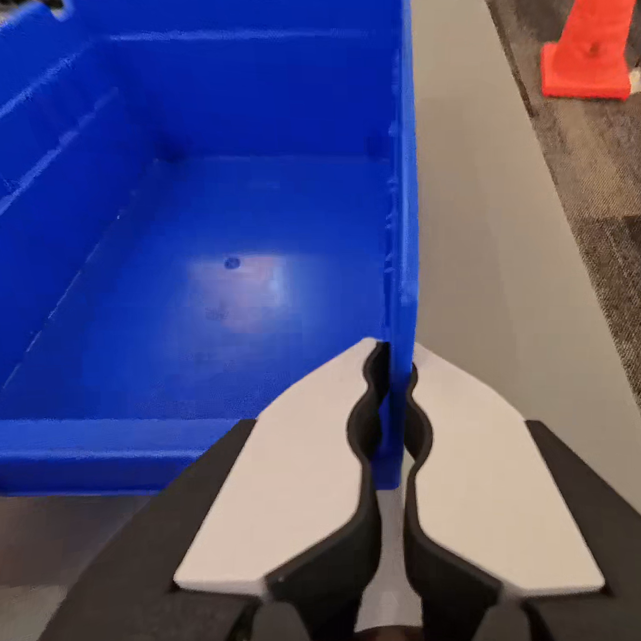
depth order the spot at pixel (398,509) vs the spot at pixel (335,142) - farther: the spot at pixel (335,142)
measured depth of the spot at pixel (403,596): 16.6 cm
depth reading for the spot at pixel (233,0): 30.5 cm
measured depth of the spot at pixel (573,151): 134.1 cm
